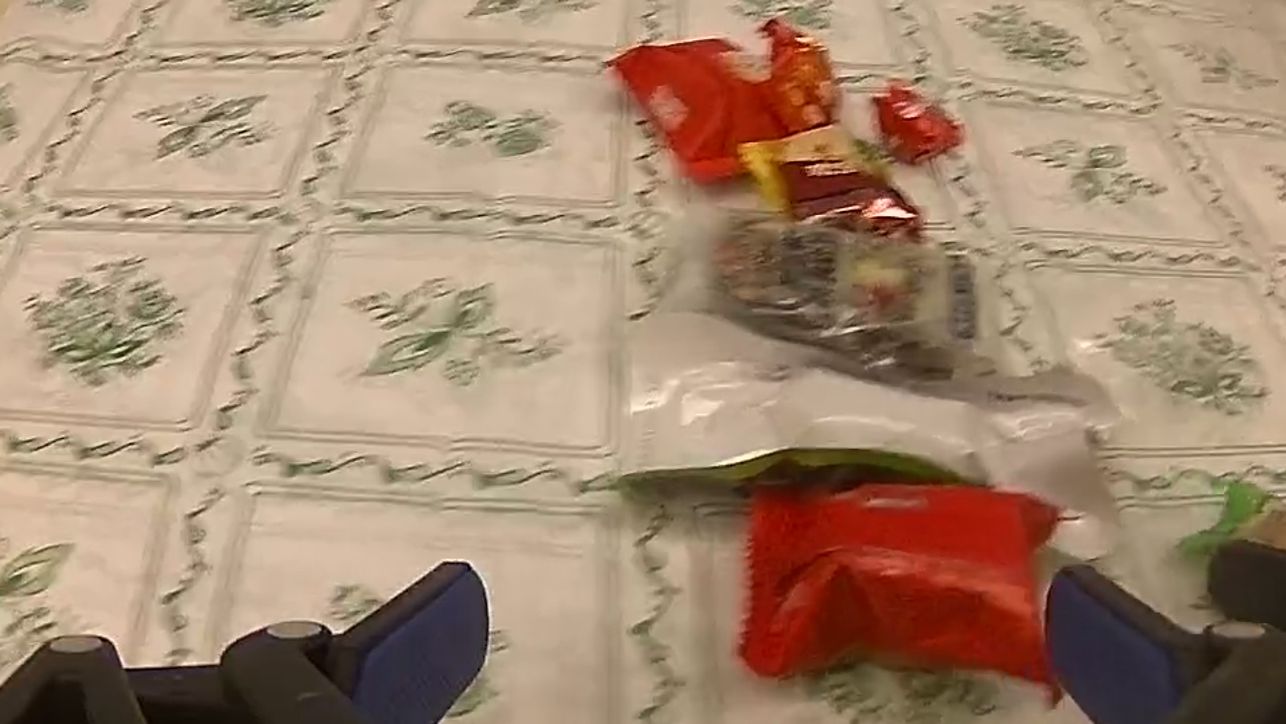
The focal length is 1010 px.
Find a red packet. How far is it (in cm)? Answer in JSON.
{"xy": [897, 580], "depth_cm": 17.8}
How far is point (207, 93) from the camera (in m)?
0.297
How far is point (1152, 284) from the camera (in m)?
0.297
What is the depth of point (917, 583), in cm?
17.8
